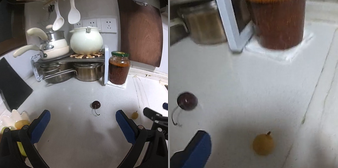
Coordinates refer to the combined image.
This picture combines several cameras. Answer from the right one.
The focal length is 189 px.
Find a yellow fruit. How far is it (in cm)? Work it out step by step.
Position in the image: (264, 144)
Endpoints: (252, 147), (274, 141)
Span in pixels = √((274 - 252)² + (147 - 141)²) = 23 px
True span ≈ 2.4 cm
Distance from the camera = focal length · true span / span in pixels = 189 · 2.4 / 23 = 19.7 cm
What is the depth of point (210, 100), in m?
0.26
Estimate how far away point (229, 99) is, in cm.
25.9
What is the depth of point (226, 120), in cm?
23.3
